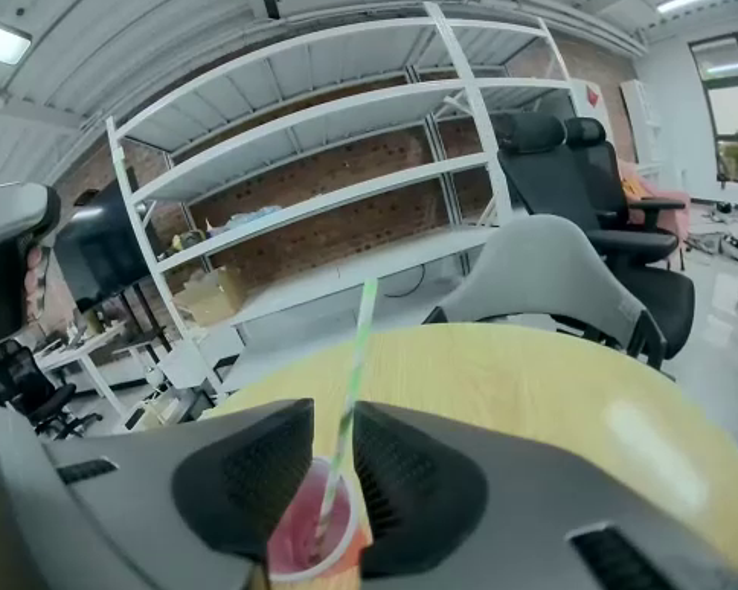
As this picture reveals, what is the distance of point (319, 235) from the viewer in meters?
1.577

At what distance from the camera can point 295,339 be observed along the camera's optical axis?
1534 millimetres

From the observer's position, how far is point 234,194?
1369 mm

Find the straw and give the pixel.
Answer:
(357, 351)

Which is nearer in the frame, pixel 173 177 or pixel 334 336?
pixel 173 177

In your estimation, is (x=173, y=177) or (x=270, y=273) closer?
(x=173, y=177)

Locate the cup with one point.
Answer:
(310, 535)

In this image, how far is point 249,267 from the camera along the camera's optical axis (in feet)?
5.109

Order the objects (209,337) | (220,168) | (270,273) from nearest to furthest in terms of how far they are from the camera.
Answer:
(220,168) < (209,337) < (270,273)

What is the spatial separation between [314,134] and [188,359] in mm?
1490

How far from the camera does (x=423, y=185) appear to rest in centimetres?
158.9

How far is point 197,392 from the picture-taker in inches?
45.82

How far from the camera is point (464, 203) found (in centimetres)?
167.4

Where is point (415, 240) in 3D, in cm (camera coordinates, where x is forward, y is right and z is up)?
(149.6, 31.2, 36.1)

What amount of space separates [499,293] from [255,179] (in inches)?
62.80

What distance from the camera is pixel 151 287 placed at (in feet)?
4.542

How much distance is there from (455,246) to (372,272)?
442mm

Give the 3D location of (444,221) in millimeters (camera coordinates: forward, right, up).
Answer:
(1706, 592, 559)

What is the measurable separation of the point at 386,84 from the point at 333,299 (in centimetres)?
164.5
